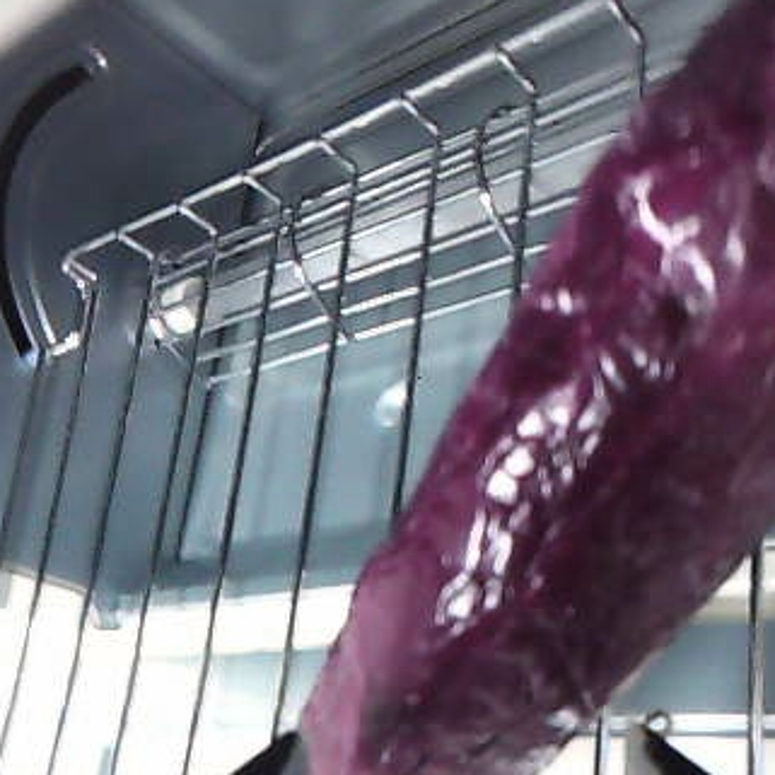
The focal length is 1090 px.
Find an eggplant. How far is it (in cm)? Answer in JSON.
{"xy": [698, 382], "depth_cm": 11.1}
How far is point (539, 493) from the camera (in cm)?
11.9
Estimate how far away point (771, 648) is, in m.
0.22
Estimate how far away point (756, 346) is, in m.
0.11
